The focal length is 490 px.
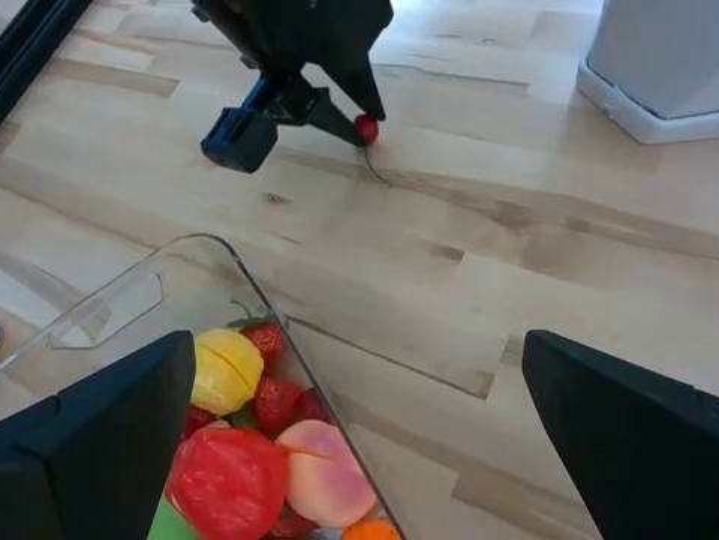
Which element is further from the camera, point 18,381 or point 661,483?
point 18,381

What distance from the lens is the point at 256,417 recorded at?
29.1 cm

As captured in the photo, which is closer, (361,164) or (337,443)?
(337,443)

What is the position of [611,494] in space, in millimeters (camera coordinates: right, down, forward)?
(42, 38, 85)

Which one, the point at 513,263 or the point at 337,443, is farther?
the point at 513,263

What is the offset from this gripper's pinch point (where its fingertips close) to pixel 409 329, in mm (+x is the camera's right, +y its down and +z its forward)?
(29, 21, 212)

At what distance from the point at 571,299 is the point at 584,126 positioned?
0.424 ft

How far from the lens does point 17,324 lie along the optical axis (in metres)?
0.398

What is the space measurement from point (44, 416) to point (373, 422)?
257 mm

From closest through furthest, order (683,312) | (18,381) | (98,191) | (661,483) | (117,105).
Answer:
1. (661,483)
2. (683,312)
3. (18,381)
4. (98,191)
5. (117,105)

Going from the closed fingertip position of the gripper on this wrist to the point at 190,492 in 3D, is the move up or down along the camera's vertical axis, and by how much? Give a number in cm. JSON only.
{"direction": "down", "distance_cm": 8.8}

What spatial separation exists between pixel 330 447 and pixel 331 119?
0.210 metres

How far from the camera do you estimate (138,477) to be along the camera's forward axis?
3.06 inches

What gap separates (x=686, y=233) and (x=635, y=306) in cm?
5.8

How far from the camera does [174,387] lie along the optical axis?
0.091 metres

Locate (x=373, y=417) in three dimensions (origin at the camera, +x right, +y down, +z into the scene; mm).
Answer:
(8, 92, 305)

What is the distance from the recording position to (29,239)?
1.424 ft

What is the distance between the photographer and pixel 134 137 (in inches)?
17.84

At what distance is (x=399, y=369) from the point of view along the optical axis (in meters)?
0.313

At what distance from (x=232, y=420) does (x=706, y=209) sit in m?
0.316

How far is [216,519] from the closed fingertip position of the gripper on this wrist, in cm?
17.2

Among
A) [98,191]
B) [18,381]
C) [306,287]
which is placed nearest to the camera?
[306,287]

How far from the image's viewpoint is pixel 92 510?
65mm

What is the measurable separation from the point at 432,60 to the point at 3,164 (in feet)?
1.466

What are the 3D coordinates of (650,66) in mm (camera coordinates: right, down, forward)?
(169, -119, 293)

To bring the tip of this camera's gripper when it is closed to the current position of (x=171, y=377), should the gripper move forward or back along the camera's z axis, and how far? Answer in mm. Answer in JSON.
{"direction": "back", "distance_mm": 21}

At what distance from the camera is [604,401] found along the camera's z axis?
0.085 meters
